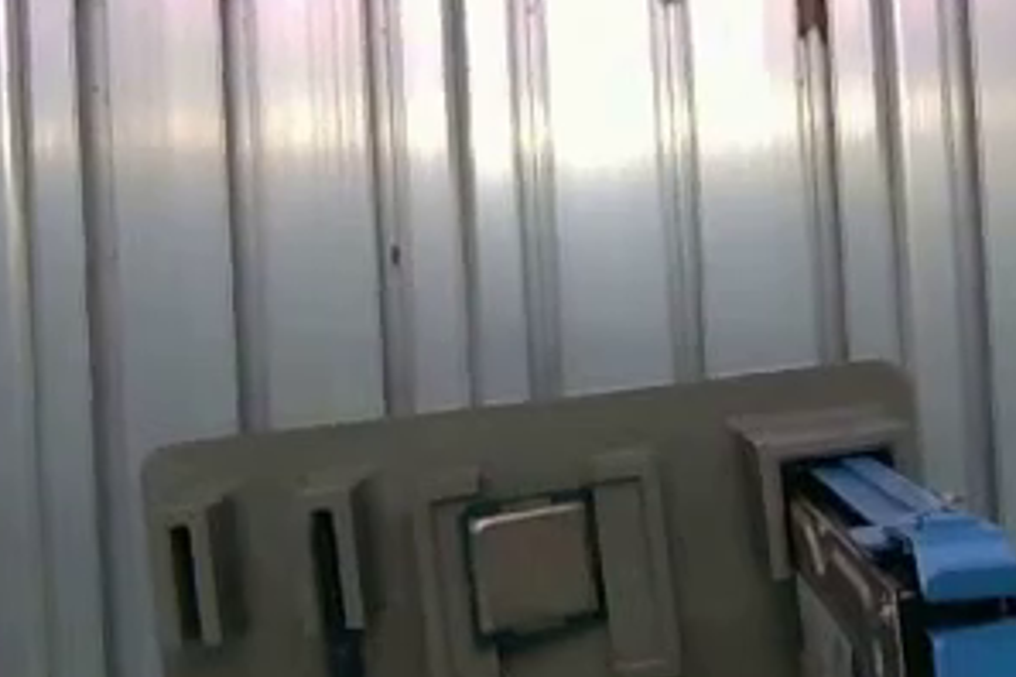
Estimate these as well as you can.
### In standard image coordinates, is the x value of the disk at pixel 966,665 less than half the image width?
No.

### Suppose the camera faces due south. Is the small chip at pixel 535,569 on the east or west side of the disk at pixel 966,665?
East.

